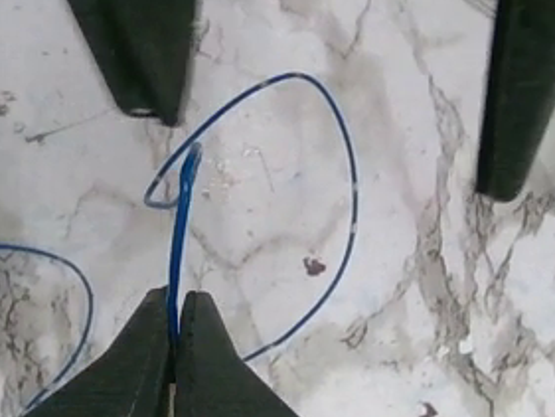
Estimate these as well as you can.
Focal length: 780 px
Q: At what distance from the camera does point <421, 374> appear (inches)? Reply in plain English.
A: I'd say 13.1 inches.
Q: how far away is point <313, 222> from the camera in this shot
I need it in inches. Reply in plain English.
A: 12.7 inches or so.
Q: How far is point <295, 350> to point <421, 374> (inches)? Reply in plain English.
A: It's about 2.3 inches.
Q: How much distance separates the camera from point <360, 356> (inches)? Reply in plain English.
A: Somewhere near 12.8 inches.
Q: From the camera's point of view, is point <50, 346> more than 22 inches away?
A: No
